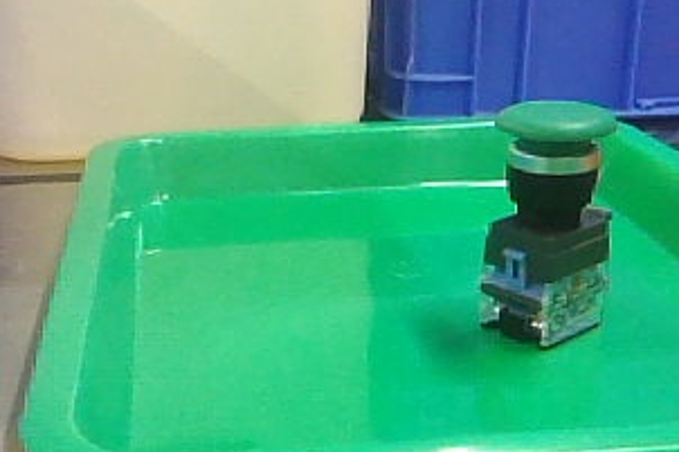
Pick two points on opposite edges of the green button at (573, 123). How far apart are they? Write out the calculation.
Physical span ≈ 3.6 cm
Edge pixels: (498, 123), (617, 123)
Span in pixels = 617 − 498 = 119 px
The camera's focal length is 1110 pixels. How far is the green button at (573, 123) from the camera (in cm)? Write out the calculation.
Depth = focal length × physical span / span in pixels = 1110 × 3.6 / 119 = 33.6 cm
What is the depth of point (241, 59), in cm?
59.3
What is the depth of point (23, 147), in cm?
60.0
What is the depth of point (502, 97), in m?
0.646
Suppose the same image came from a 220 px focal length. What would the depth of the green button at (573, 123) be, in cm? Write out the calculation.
Depth = focal length × physical span / span in pixels = 220 × 3.6 / 119 = 6.7 cm
